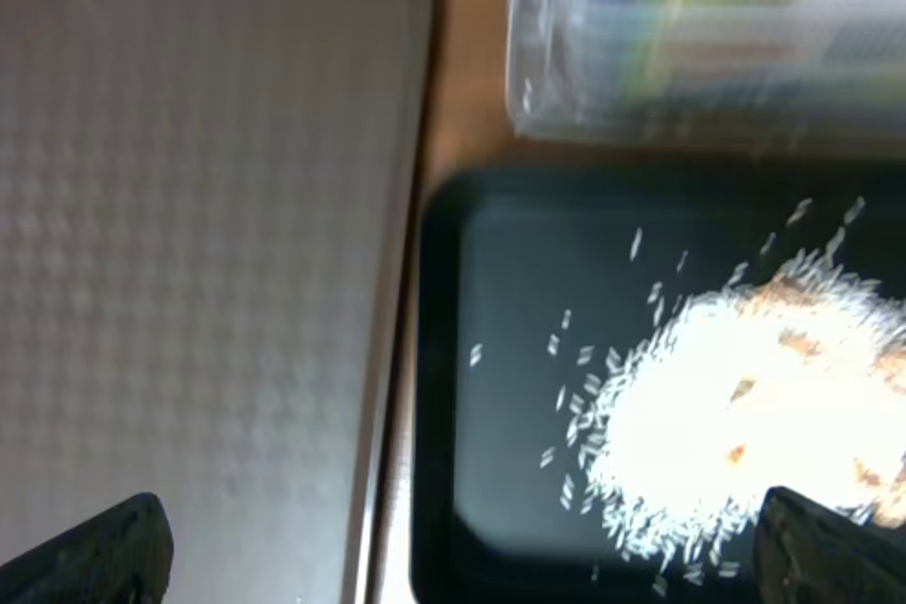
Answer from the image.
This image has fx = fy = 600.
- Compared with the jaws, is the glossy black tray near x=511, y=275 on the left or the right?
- Right, judging by the image.
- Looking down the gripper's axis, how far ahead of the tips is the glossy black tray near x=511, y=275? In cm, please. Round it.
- Around 18 cm to go.
